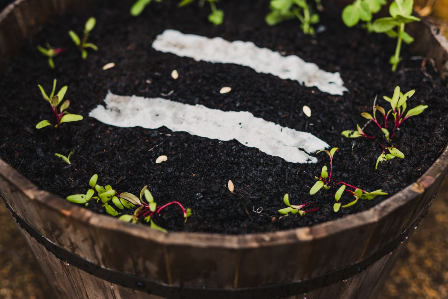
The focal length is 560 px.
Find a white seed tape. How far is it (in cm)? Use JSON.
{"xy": [210, 126], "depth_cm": 48.3}
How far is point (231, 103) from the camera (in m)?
0.502
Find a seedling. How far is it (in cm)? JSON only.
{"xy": [383, 126], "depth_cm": 49.4}
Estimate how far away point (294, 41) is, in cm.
59.1
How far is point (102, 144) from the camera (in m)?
0.477
